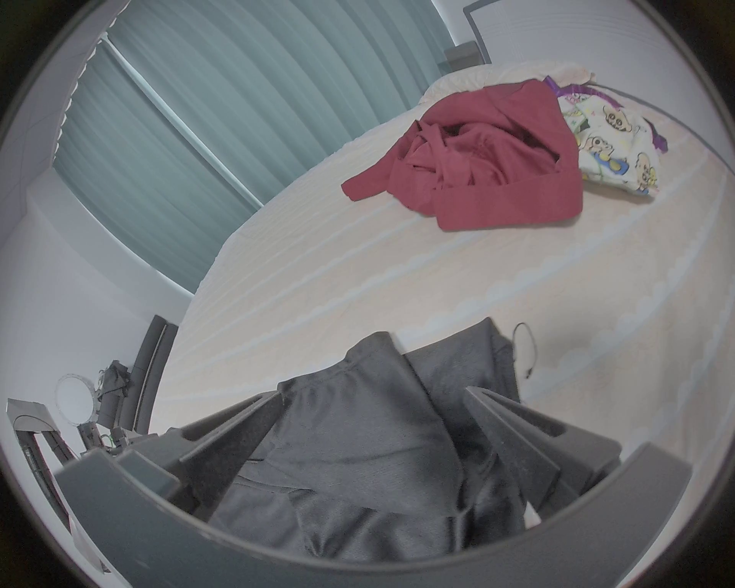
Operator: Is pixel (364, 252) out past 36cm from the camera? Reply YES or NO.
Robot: NO
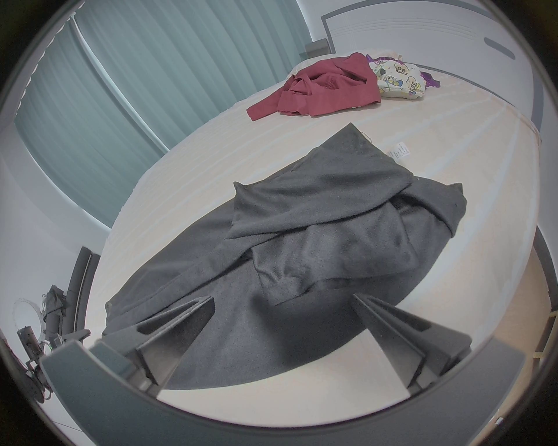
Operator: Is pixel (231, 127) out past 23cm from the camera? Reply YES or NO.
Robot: YES
